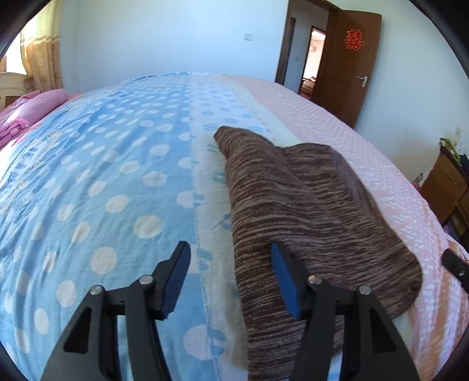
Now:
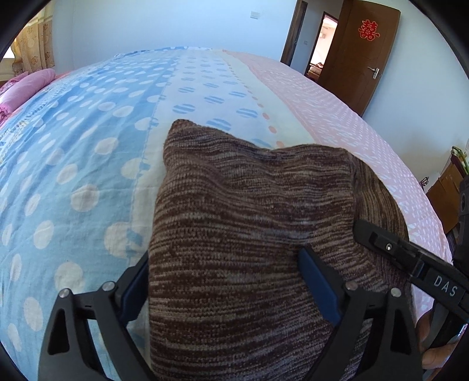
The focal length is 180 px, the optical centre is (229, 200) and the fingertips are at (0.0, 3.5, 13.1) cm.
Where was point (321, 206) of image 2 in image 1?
[317, 174]
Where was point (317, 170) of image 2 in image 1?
[311, 156]
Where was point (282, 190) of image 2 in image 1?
[290, 167]
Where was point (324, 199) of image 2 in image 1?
[318, 171]
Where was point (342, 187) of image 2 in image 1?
[328, 165]
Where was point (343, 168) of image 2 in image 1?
[328, 156]
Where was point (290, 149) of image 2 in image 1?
[293, 146]
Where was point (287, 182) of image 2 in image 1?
[293, 163]
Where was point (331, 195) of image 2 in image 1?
[322, 169]
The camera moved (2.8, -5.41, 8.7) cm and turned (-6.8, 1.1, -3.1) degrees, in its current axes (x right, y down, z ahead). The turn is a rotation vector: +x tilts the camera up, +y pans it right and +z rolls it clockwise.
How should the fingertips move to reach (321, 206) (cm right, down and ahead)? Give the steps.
Same point in image 1: (317, 174)
Lens distortion: small
Corrected for the turn = (317, 174) rotated by (6.8, -1.1, 3.1) degrees = (317, 157)
Parallax in y = 157 - 206 = -49 px
Pixels from centre = 157 - 200 = -43 px
Depth = (focal length * move down - pixels from centre * move ahead) / parallax = (180 * (-5.41) - (-43) * 8.7) / (-49) = (-973.8 - (-374.1)) / (-49) = -599.7 / (-49) = 12.2 cm
Right of the camera: about 6.9 cm
Down from the camera: about 0.5 cm
Offset = (right, down, depth) - fingertips = (6.9, 0.5, 12.2) - (0.0, 3.5, 13.1) = (6.9, -3.0, -0.9) cm
Between the fingers? no
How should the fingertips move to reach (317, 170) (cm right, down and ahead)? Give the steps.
Same point in image 1: (311, 156)
Lens distortion: small
Corrected for the turn = (311, 156) rotated by (6.8, -1.1, 3.1) degrees = (313, 138)
Parallax in y = 138 - 170 = -32 px
Pixels from centre = 138 - 200 = -62 px
Depth = (focal length * move down - pixels from centre * move ahead) / parallax = (180 * (-5.41) - (-62) * 8.7) / (-32) = (-973.8 - (-539.4)) / (-32) = -434.4 / (-32) = 13.6 cm
Right of the camera: about 7.4 cm
Down from the camera: about -2.5 cm
Offset = (right, down, depth) - fingertips = (7.4, -2.5, 13.6) - (0.0, 3.5, 13.1) = (7.4, -6.0, 0.5) cm
Between the fingers? no
